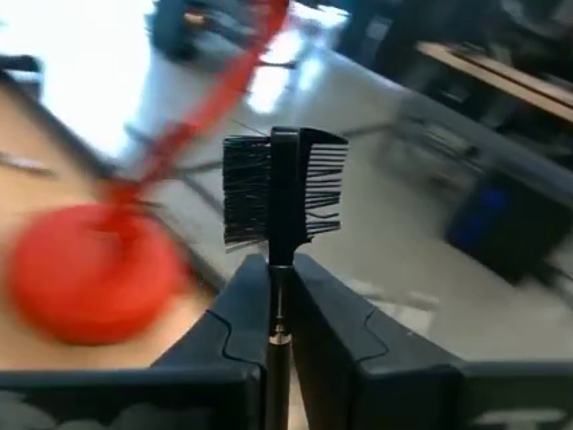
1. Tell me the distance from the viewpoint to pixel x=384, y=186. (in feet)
Estimated at 9.3 feet.
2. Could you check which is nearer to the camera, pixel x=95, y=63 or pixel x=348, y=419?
Pixel x=348, y=419, I think.
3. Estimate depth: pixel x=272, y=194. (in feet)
The depth is 0.3 feet.
